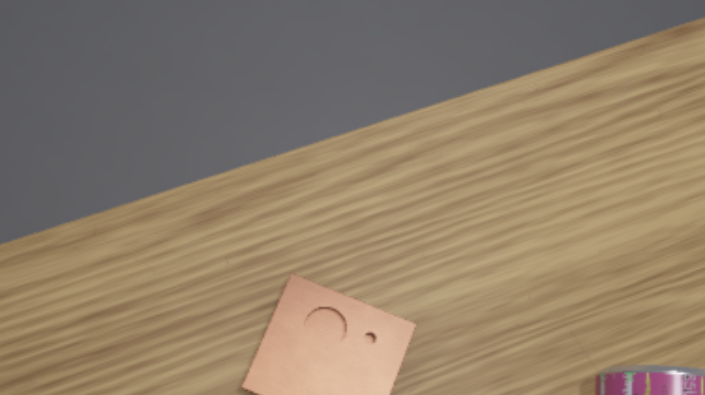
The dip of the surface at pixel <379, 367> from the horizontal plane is 0°.
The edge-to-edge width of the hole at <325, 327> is 3 cm.
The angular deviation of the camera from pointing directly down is 21°.
